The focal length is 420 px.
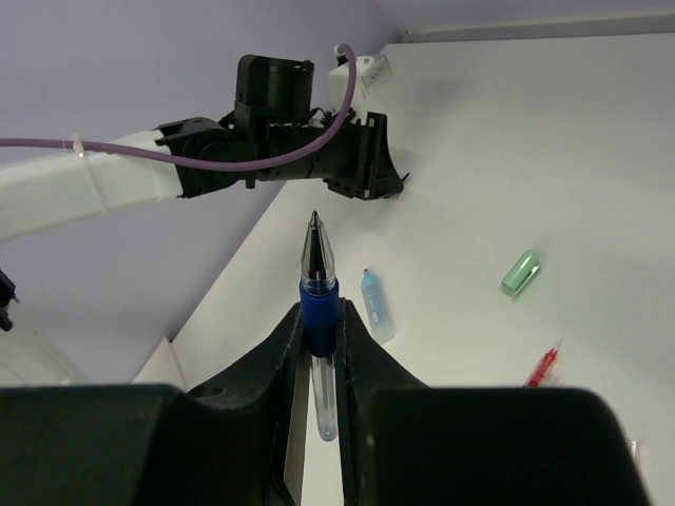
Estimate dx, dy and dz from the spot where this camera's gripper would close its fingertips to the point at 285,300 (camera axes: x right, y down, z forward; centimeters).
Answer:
(-7.3, 4.6, 45.4)

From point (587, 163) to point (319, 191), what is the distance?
393mm

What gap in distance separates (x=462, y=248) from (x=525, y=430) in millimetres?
432

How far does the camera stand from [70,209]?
1.140 feet

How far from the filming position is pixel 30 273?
0.644 metres

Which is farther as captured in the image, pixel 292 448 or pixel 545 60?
pixel 545 60

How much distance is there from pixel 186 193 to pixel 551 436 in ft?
1.272

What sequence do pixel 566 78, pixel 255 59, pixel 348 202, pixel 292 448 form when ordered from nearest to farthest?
1. pixel 292 448
2. pixel 255 59
3. pixel 566 78
4. pixel 348 202

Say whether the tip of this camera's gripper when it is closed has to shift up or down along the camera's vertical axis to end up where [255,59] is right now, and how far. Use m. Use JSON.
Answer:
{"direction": "up", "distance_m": 0.197}

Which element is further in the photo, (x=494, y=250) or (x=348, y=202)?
(x=348, y=202)

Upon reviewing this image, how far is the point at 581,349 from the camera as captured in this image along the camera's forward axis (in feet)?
1.072

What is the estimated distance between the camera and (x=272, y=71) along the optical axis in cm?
37.9

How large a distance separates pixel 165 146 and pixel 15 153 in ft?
1.234

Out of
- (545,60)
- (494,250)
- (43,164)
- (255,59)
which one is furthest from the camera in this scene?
(545,60)

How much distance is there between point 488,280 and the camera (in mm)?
408

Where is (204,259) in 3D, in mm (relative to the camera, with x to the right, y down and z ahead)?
(-254, 7, 781)

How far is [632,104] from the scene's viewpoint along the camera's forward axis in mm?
399

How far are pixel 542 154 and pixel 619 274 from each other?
161 mm

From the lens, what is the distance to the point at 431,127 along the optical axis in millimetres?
576

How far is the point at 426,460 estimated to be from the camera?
0.099ft

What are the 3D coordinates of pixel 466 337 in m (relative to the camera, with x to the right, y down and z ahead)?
(0.121, 0.078, 0.396)

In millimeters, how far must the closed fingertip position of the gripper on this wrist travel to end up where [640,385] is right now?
272

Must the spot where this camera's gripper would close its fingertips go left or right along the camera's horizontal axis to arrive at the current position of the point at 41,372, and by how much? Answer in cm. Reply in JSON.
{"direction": "left", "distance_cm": 28.2}

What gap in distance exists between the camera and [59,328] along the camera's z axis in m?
0.699

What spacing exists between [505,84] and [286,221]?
1.259 ft

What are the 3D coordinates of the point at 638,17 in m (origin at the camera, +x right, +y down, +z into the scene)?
(0.329, -0.262, 0.453)

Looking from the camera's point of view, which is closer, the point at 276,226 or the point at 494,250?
the point at 494,250
